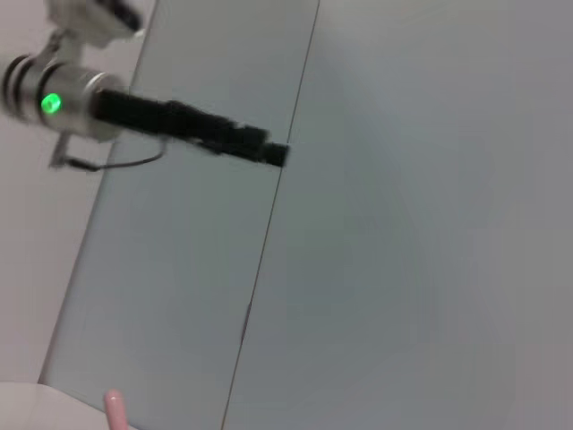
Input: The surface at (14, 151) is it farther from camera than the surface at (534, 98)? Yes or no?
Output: yes
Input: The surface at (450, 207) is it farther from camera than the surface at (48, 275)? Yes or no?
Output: no
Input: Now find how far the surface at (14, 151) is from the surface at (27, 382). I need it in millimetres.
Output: 358
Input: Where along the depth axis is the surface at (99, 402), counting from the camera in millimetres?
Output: 794
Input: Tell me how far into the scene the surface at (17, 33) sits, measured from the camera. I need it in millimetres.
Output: 802
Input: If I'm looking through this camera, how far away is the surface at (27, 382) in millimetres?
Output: 853
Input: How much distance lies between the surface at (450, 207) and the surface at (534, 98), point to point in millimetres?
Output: 144
